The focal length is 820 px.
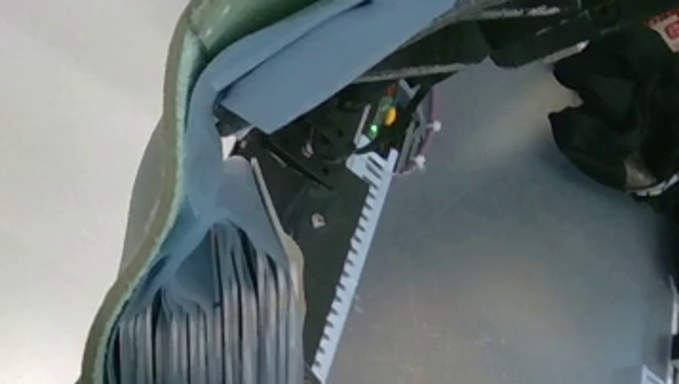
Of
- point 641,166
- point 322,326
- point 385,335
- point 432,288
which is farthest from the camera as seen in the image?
point 641,166

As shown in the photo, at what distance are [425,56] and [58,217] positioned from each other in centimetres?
36.2

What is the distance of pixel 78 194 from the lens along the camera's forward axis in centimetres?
49.4

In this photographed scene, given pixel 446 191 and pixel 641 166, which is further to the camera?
pixel 641 166

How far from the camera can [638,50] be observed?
0.881m

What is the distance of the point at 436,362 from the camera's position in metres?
0.646

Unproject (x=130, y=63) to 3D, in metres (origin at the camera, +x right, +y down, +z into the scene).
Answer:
(-0.143, -0.087, 0.553)

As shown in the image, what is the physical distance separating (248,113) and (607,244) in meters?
0.794

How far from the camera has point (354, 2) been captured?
4.50 inches

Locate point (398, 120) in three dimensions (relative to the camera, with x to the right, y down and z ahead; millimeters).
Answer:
(46, -58, 710)

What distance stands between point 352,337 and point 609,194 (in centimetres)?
40.8

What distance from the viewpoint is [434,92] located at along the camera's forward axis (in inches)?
29.79

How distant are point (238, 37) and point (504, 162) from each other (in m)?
0.701

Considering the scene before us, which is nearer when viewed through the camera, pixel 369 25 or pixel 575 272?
pixel 369 25

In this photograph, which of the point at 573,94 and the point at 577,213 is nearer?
the point at 577,213

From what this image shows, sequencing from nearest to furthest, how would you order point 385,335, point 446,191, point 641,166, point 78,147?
point 78,147, point 385,335, point 446,191, point 641,166

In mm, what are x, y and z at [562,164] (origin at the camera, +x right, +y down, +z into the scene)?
(214, -25, 856)

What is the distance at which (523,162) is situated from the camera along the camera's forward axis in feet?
2.674

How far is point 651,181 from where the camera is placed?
887 millimetres

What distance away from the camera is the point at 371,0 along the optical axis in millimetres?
116

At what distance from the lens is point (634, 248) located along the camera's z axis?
88.9cm

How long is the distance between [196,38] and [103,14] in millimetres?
479
